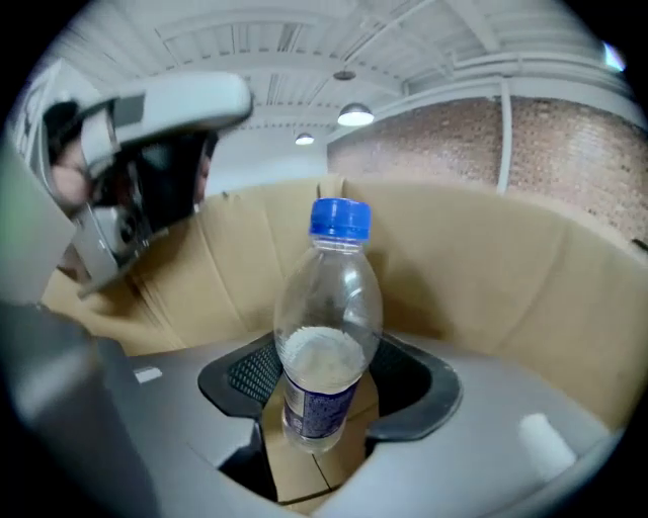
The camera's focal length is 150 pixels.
Work out whether the spot at pixel (386, 123) or the spot at pixel (368, 138) is the more distant one.
=> the spot at pixel (368, 138)
For this photo, is the spot at pixel (388, 150) or the spot at pixel (254, 171) closer to the camera?
=> the spot at pixel (388, 150)
Can you tell how far the spot at pixel (384, 158) is from the camera?
=> approx. 298cm
The spot at pixel (282, 116) is less than 500cm from camera, true? (yes/no)
=> yes
